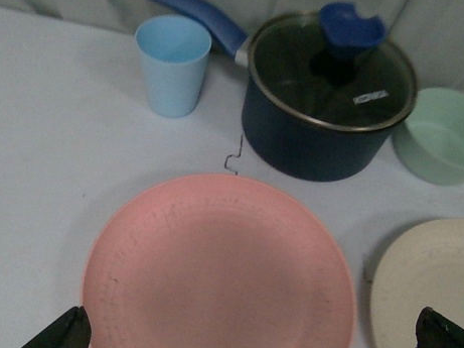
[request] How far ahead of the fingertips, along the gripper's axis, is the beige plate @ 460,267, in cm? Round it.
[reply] ~24 centimeters
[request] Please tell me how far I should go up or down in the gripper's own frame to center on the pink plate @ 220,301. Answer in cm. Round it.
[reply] down 16 centimeters
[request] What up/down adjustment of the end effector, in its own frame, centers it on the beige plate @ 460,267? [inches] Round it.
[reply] down 6 inches
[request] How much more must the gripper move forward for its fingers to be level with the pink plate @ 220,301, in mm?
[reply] ~194 millimeters
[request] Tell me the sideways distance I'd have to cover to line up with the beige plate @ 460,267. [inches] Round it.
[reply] right 9 inches
